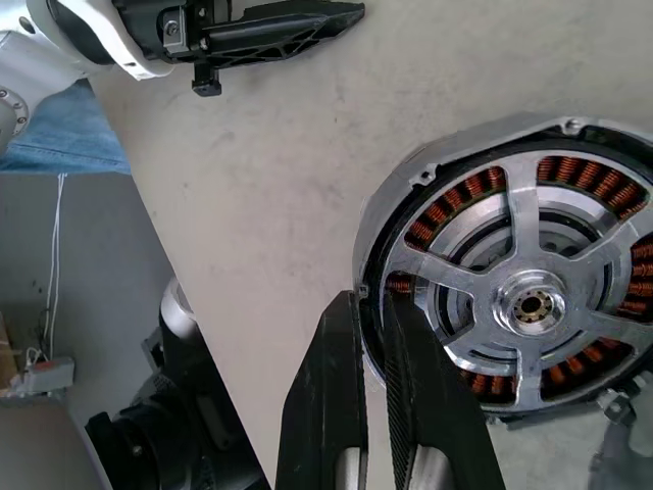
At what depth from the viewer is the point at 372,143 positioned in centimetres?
19.0

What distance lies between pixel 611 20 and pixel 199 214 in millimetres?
216

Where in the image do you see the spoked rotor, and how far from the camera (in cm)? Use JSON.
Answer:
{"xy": [533, 304], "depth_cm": 9.4}

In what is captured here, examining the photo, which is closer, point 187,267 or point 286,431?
point 286,431

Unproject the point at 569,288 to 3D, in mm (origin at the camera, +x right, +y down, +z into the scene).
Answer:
(56, 10, 91)

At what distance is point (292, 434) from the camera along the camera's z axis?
2.43 inches

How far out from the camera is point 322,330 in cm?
7.8

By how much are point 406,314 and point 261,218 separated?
0.509 ft

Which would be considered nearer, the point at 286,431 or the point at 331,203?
the point at 286,431

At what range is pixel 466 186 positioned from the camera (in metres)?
0.09

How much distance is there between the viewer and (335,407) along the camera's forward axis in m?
0.06

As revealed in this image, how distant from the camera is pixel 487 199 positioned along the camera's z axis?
9.0 centimetres

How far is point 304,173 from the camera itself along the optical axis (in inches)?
8.23

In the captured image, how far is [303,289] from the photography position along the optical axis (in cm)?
21.4

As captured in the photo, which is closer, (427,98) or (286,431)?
(286,431)

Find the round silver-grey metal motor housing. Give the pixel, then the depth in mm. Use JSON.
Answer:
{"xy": [400, 200], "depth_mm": 91}

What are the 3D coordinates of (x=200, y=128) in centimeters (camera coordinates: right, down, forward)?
(-7.3, -7.1, 24.3)

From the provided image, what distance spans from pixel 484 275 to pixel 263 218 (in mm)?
151

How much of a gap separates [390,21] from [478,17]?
38 mm
